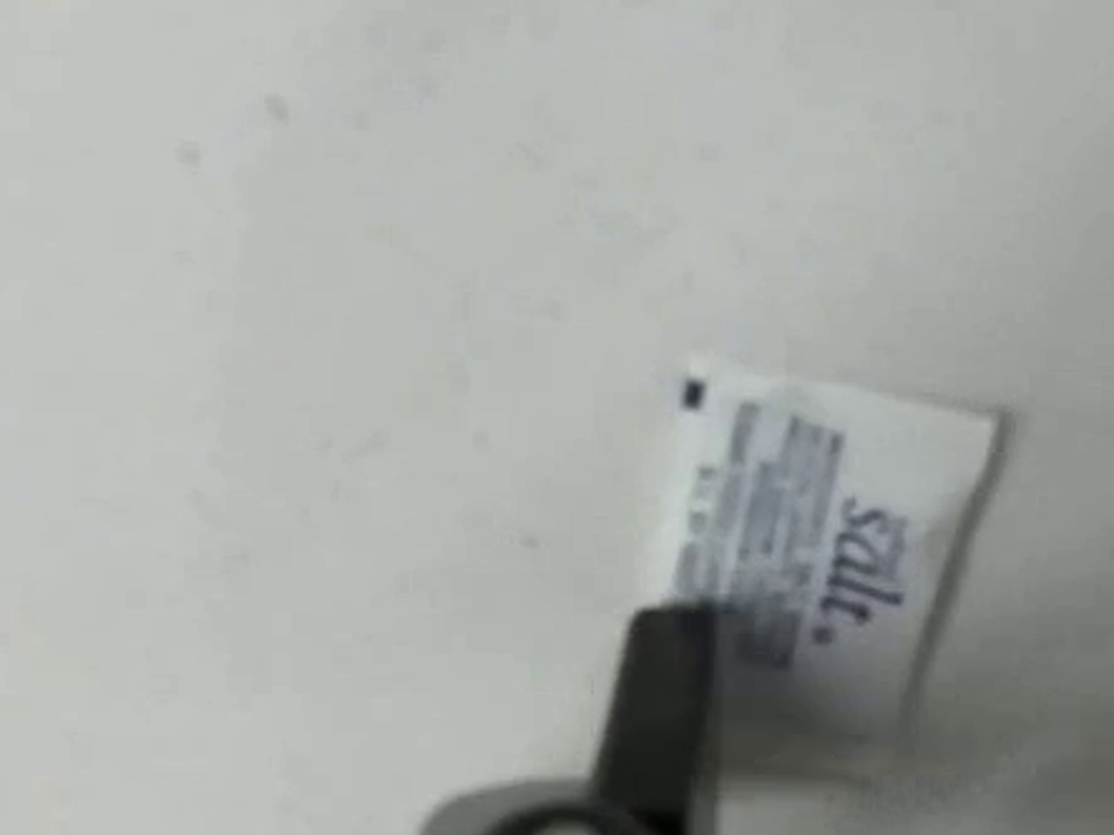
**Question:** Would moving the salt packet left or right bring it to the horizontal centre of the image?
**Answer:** left

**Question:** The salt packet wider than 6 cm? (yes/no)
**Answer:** no

